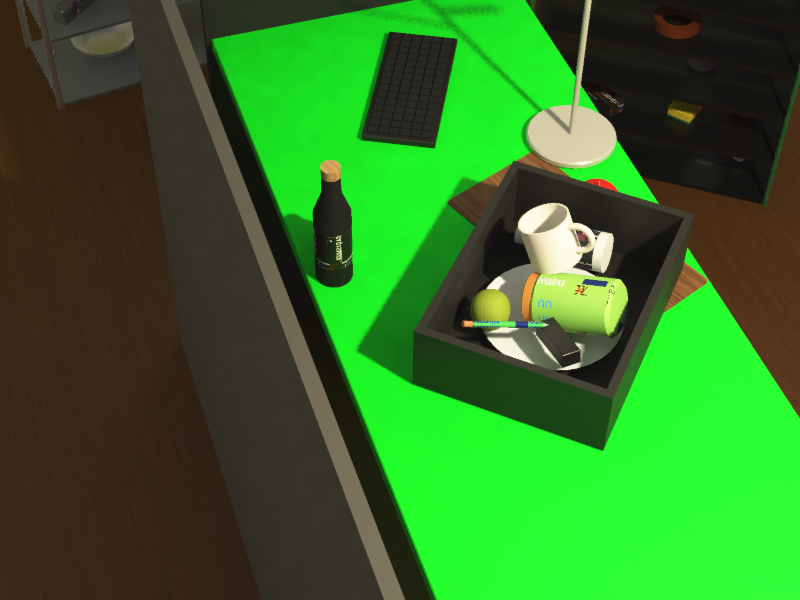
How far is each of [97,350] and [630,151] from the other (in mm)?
1456

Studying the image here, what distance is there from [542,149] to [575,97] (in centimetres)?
10.6

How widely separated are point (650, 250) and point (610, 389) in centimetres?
38.6

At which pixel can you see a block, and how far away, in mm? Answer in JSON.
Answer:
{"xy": [558, 343], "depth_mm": 2117}

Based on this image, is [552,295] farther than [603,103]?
No

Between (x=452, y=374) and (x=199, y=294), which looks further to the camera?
(x=199, y=294)

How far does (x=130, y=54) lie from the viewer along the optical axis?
4.021m

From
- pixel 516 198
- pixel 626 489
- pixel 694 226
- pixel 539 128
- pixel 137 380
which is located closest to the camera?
pixel 626 489

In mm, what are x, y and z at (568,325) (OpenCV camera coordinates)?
(252, 38, 2162)

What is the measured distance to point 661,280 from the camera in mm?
2148

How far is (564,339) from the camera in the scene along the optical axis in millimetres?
2123

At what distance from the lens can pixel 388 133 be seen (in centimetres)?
252.9

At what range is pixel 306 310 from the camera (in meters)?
3.362

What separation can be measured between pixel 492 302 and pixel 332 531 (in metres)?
0.581

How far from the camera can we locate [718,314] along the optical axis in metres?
2.268

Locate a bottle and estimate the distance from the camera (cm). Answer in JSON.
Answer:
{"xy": [332, 230], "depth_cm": 220.4}

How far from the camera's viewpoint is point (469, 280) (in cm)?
224.0

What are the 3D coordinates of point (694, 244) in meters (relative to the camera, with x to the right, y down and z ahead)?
(0.722, -0.136, 3.552)

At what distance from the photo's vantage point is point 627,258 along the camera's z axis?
234.1cm
